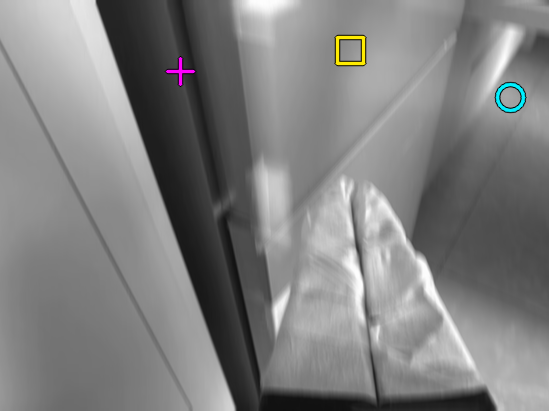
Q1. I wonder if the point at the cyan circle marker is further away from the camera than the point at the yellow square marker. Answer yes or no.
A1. Yes.

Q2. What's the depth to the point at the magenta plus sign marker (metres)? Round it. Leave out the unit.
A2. 0.35

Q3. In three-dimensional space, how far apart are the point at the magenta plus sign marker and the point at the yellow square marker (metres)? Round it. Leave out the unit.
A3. 0.19

